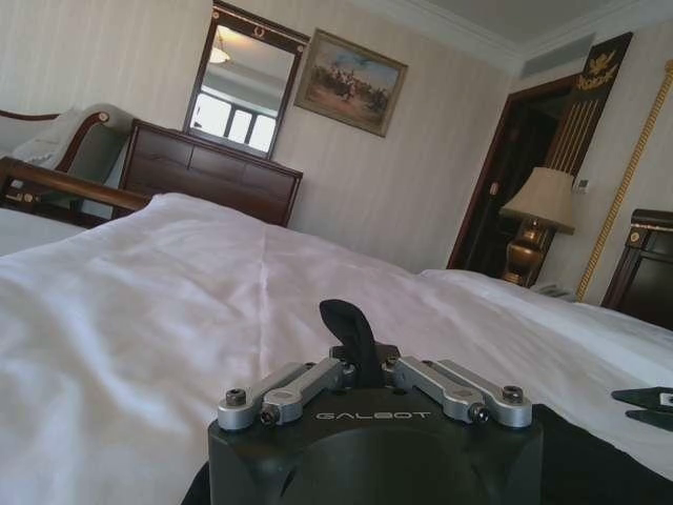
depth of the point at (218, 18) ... 3.03 m
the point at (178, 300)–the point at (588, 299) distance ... 2.37 m
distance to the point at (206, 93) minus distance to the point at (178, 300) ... 2.69 m
